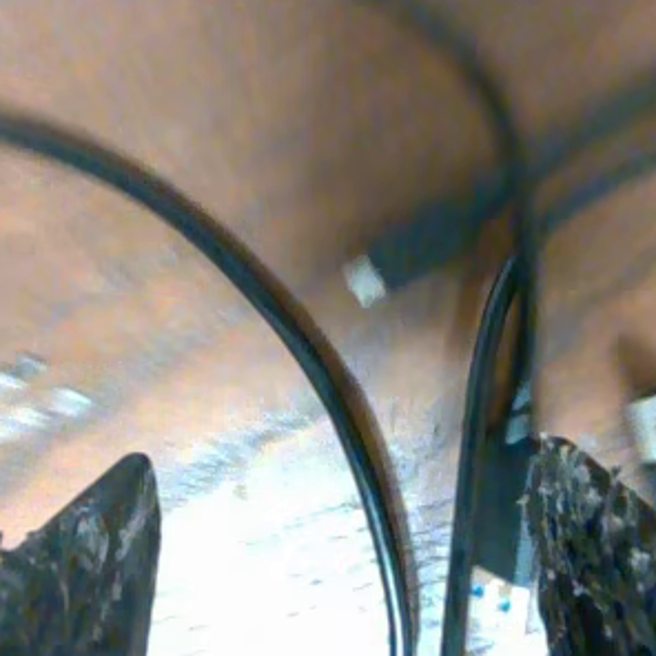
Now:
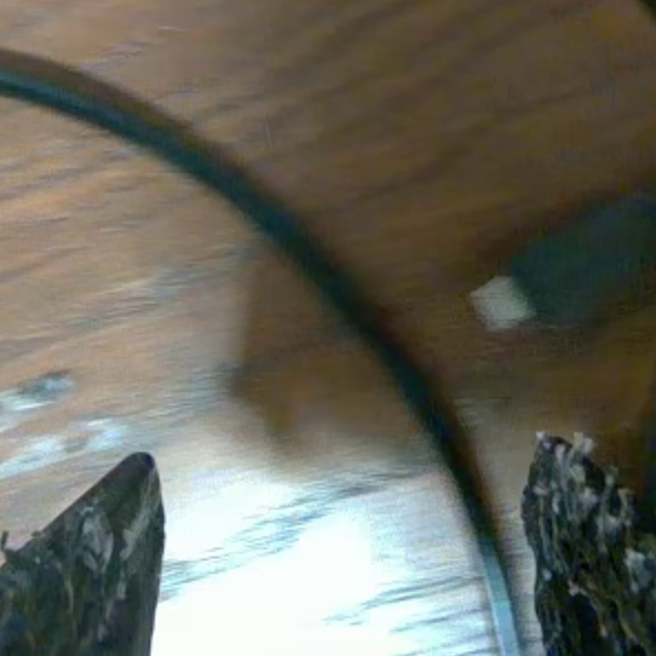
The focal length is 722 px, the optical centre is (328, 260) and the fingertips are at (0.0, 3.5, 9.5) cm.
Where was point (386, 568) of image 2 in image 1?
[293, 499]
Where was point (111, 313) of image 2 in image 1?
[75, 307]
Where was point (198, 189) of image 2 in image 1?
[142, 210]
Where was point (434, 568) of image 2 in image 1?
[330, 497]
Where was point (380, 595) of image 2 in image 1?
[289, 521]
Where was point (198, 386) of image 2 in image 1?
[143, 362]
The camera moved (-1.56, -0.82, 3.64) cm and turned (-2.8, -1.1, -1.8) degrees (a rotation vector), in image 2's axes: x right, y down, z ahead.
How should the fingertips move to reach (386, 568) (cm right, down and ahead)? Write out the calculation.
Match in image 1: (293, 499)
Lens distortion: small
Corrected for the turn = (293, 499) rotated by (2.8, 1.1, 1.8) degrees = (300, 459)
Shift in y = 459 − 568 = -109 px
Pixels from centre = 459 − 260 = 199 px
Depth = (focal length × move down − pixels from centre × move ahead) / shift = (722 × (-0.82) − 199 × 3.64) / (-109) = (-592.04 − 724.36) / (-109) = -1316.4 / (-109) = 12.1 cm
Right of the camera = (x − centre x) × depth / focal length = (386 − 328) × 12.1 / 722 = 1.0 cm
Down from the camera = (y − centre y) × depth / focal length = (568 − 260) × 12.1 / 722 = 5.2 cm
From the fingertips = (right, down, depth) − fingertips = (1.0, 5.2, 12.1) − (0.0, 3.5, 9.5) = (1.0, 1.7, 2.6) cm
Would closing now pinch that exact spot? no
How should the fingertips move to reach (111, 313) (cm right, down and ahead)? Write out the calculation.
Match in image 1: (75, 307)
Lens distortion: small
Corrected for the turn = (75, 307) rotated by (2.8, 1.1, 1.8) degrees = (90, 264)
Shift in y = 264 − 313 = -49 px
Pixels from centre = 264 − 260 = 4 px
Depth = (focal length × move down − pixels from centre × move ahead) / shift = (722 × (-0.82) − 4 × 3.64) / (-49) = (-592.04 − 14.56) / (-49) = -606.6 / (-49) = 12.4 cm
Right of the camera = (x − centre x) × depth / focal length = (111 − 328) × 12.4 / 722 = -3.7 cm
Down from the camera = (y − centre y) × depth / focal length = (313 − 260) × 12.4 / 722 = 0.9 cm
From the fingertips = (right, down, depth) − fingertips = (-3.7, 0.9, 12.4) − (0.0, 3.5, 9.5) = (-3.7, -2.6, 2.9) cm
Would closing now pinch that exact spot? no
